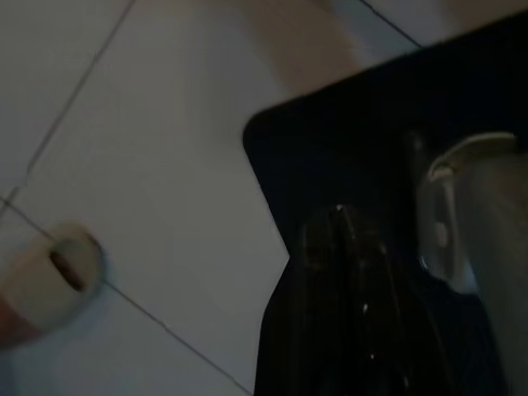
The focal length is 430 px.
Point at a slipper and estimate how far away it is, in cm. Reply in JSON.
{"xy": [57, 276], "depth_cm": 57.4}
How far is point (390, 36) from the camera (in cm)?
55.3
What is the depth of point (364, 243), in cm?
8.2
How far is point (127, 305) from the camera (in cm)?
62.8
